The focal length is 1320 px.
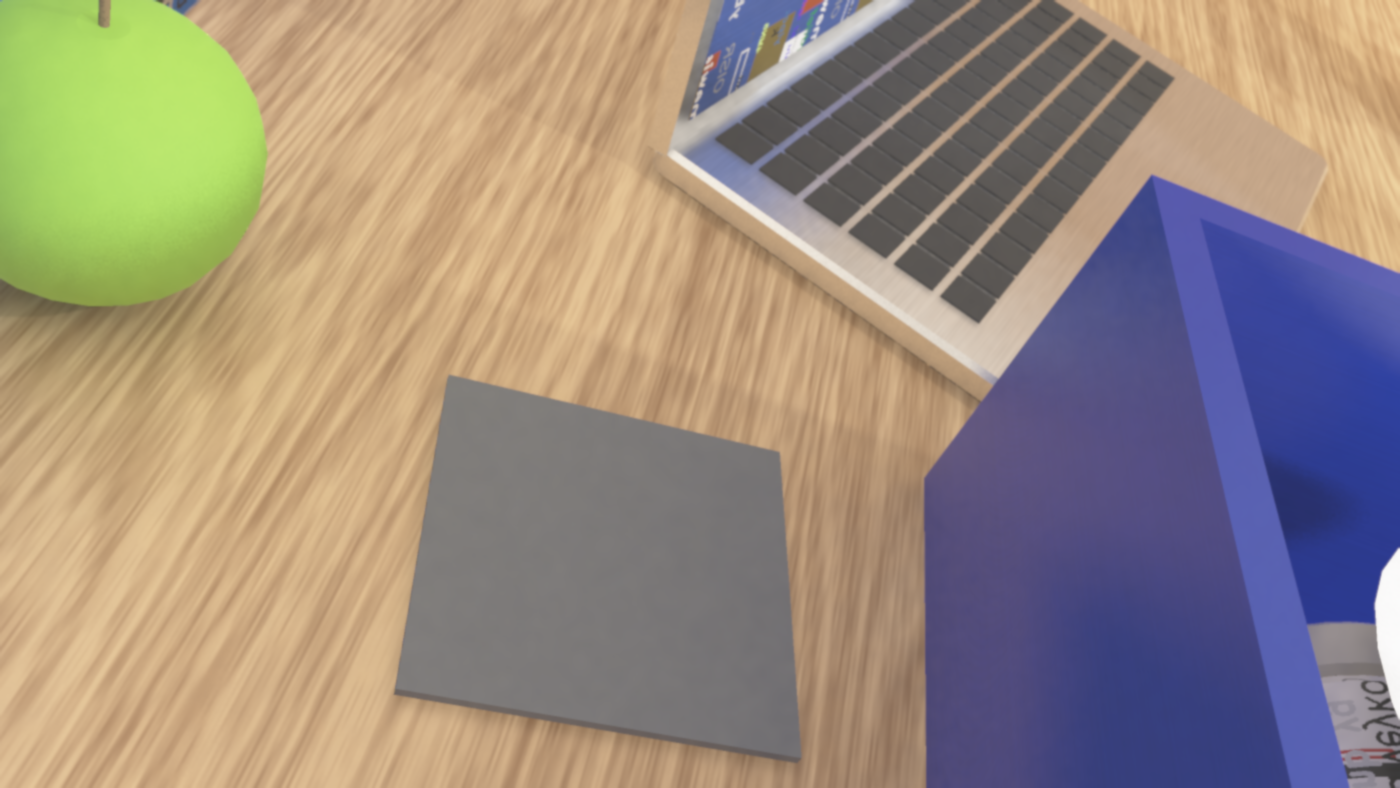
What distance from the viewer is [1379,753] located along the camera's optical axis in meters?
0.284

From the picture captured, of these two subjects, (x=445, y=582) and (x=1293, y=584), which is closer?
(x=1293, y=584)

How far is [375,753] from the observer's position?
0.280 metres

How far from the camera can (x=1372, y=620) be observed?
40.2 cm

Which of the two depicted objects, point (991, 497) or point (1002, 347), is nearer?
point (991, 497)

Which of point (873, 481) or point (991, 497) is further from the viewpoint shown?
point (873, 481)

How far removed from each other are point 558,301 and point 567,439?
5.6 cm

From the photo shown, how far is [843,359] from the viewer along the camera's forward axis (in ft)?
1.386

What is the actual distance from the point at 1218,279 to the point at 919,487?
110mm

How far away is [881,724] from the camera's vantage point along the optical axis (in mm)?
332

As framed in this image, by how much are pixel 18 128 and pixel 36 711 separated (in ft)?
0.401

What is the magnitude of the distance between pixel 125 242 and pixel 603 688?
0.487 ft

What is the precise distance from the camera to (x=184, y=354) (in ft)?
1.092

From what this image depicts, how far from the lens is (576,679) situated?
0.306 metres

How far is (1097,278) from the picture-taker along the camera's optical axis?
12.87 inches

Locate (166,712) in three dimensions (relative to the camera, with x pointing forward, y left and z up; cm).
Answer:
(27.1, 10.9, -6.5)

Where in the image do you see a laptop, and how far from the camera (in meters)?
(949, 154), 0.506 meters

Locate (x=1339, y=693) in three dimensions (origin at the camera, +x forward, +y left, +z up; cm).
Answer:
(29.6, -14.3, -6.7)
